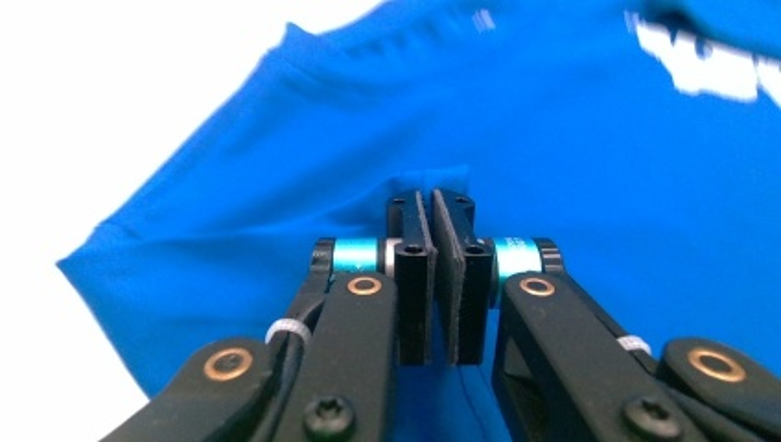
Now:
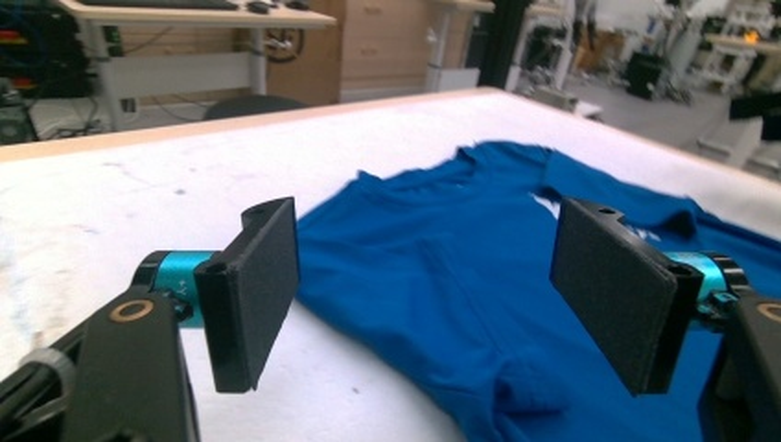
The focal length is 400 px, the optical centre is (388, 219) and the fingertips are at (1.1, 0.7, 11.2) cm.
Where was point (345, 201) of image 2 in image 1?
[255, 102]
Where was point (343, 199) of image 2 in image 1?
[251, 98]
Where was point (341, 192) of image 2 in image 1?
[249, 82]
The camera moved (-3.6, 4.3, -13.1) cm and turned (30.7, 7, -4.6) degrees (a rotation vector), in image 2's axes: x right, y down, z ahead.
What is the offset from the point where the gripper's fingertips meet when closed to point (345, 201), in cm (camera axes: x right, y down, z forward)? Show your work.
Match in image 1: (255, 102)
Lens distortion: small
With the camera's turn undone = (255, 102) rotated by (-30.7, -7, 4.6) degrees = (201, 308)
Shift in x = 201 − 345 = -144 px
Pixels from centre = 201 − 388 = -187 px
Depth = (focal length × move right − pixels from centre × move ahead) ÷ shift = (400 × (-3.6) − (-187) × (-13.1)) ÷ (-144) = (-1440 − 2449.7) ÷ (-144) = -3889.7 ÷ (-144) = 27.0 cm
Right of the camera = (x − centre x) × depth ÷ focal length = (345 − 388) × 27.0 ÷ 400 = -2.9 cm
Down from the camera = (y − centre y) × depth ÷ focal length = (201 − 219) × 27.0 ÷ 400 = -1.2 cm
Offset = (right, down, depth) − fingertips = (-2.9, -1.2, 27.0) − (1.1, 0.7, 11.2) = (-4.0, -1.9, 15.8) cm
Between the fingers? no
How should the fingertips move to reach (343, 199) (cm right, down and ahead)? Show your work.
Match in image 1: (251, 98)
Lens distortion: small
With the camera's turn undone = (251, 98) rotated by (-30.7, -7, 4.6) degrees = (198, 304)
Shift in x = 198 − 343 = -145 px
Pixels from centre = 198 − 388 = -190 px
Depth = (focal length × move right − pixels from centre × move ahead) ÷ shift = (400 × (-3.6) − (-190) × (-13.1)) ÷ (-145) = (-1440 − 2489) ÷ (-145) = -3929 ÷ (-145) = 27.1 cm
Right of the camera = (x − centre x) × depth ÷ focal length = (343 − 388) × 27.1 ÷ 400 = -3.0 cm
Down from the camera = (y − centre y) × depth ÷ focal length = (199 − 219) × 27.1 ÷ 400 = -1.4 cm
Offset = (right, down, depth) − fingertips = (-3.0, -1.4, 27.1) − (1.1, 0.7, 11.2) = (-4.1, -2.1, 15.9) cm
Between the fingers? no
